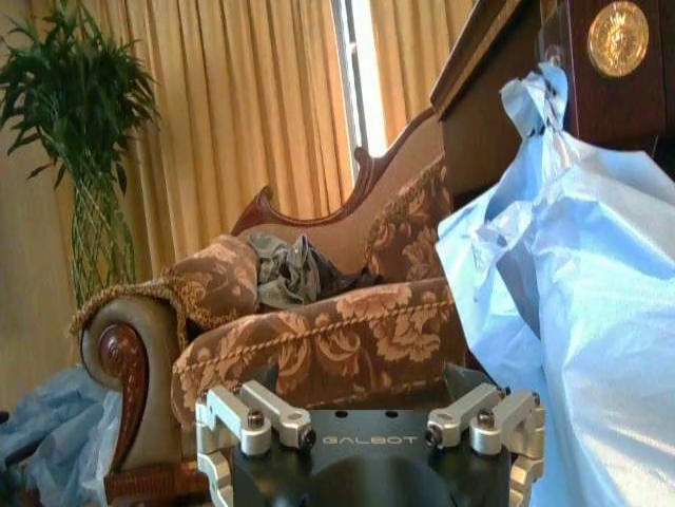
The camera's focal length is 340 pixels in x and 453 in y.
### Looking at this photo, what's the depth of the spot at pixel (277, 167)?
(A) 2.61m
(B) 1.20m
A

### Looking at this photo, what's the depth of the spot at pixel (96, 232)?
(A) 1.01m
(B) 1.94m
B

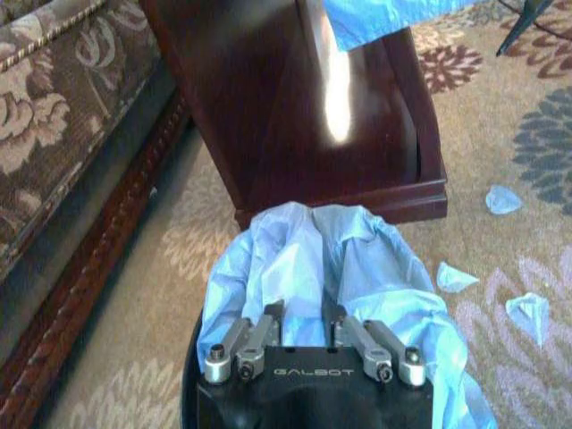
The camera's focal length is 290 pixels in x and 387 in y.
### Looking at this photo, what's the depth of the spot at pixel (191, 164)?
(A) 1.04m
(B) 1.78m
A

### Looking at this photo, what's the depth of the spot at pixel (8, 132)?
(A) 0.49m
(B) 0.15m
(C) 0.28m
(D) 0.09m
A

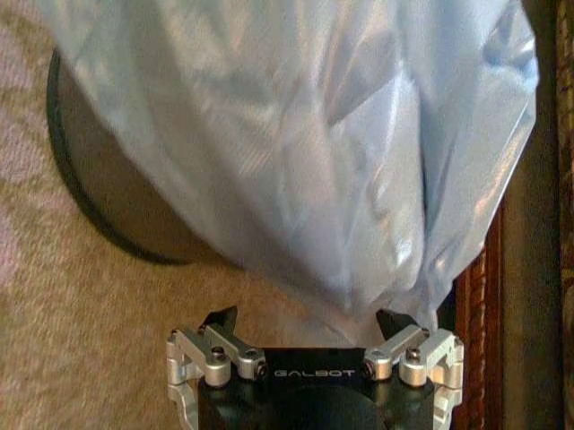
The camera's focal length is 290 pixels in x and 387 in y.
### Looking at this photo, what's the depth of the spot at pixel (539, 21)?
(A) 1.71m
(B) 0.97m
(C) 0.31m
(D) 0.55m
D

### Looking at this photo, what's the depth of the spot at pixel (551, 232)?
(A) 0.50m
(B) 0.25m
A

